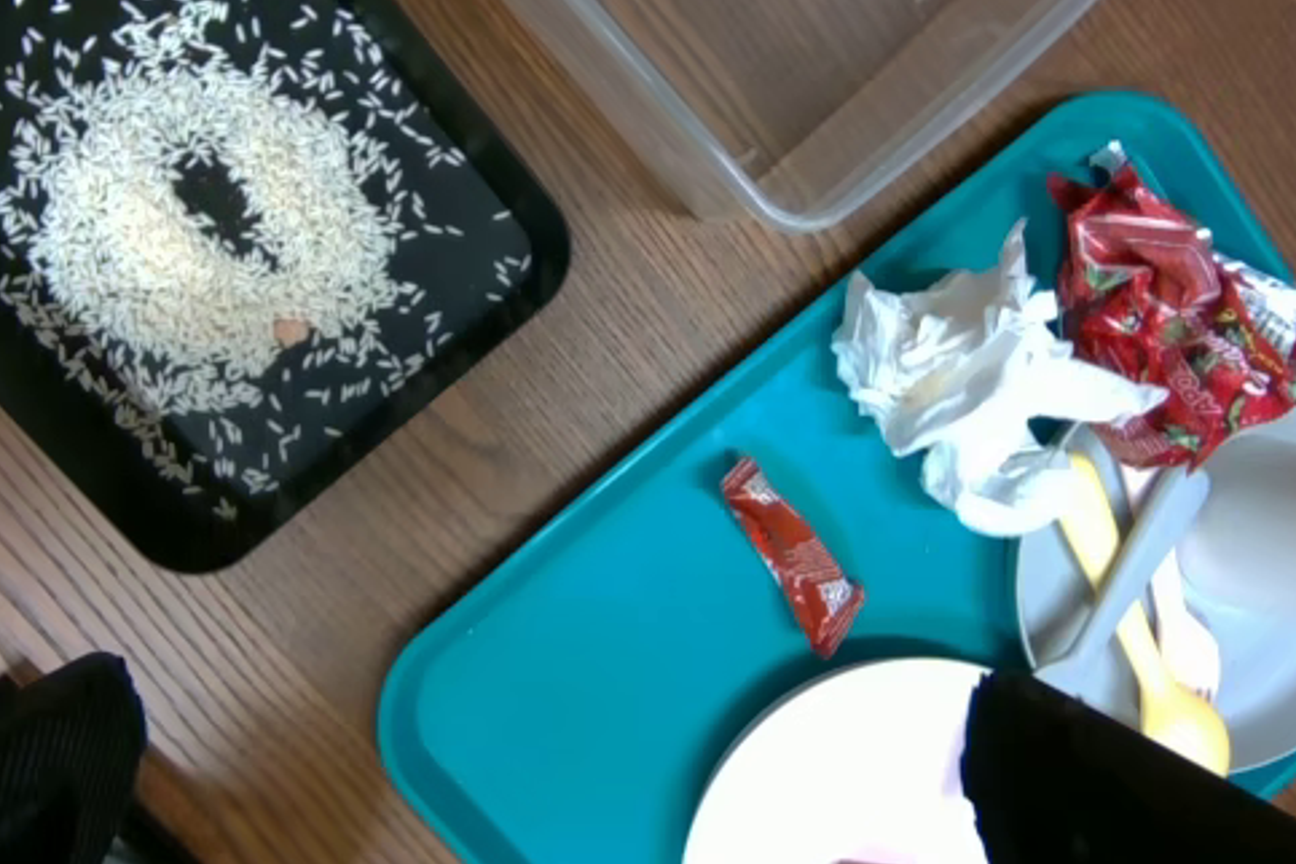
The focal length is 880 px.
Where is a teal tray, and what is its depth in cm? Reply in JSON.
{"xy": [580, 688], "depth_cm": 35.8}
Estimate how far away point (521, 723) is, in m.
0.357
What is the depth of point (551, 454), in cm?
35.0
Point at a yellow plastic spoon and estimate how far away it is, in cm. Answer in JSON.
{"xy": [1181, 717], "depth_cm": 36.0}
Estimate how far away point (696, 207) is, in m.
0.345
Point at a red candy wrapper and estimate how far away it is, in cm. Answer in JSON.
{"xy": [825, 597], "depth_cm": 34.8}
